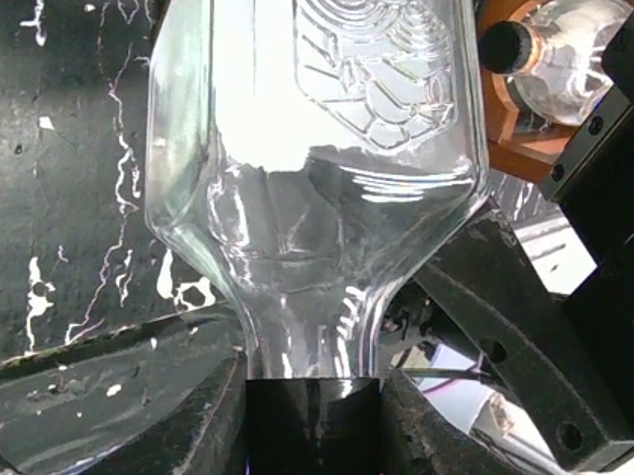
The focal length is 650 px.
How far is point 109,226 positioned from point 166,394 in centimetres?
11.3

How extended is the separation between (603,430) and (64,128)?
0.673ft

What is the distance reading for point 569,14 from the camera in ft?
1.373

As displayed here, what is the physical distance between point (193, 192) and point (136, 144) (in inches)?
6.34

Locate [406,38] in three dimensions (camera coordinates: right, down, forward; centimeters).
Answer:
(1.7, -3.7, 12.4)

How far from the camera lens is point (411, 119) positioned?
4.77 inches

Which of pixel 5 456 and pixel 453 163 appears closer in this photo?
pixel 453 163

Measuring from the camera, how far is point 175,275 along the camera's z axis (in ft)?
1.028

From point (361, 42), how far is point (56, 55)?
0.148 meters

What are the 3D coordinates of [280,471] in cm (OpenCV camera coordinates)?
(-0.7, 4.1, 11.3)

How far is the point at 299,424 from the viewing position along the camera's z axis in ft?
0.373

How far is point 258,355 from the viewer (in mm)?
120

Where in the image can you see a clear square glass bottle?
[316,103]

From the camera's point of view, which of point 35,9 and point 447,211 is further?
point 35,9

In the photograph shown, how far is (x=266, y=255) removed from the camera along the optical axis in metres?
0.118

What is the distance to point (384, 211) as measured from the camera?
0.390 ft

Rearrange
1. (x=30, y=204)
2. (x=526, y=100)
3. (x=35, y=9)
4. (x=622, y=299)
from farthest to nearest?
(x=526, y=100) → (x=30, y=204) → (x=35, y=9) → (x=622, y=299)

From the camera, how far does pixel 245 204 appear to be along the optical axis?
0.117 m
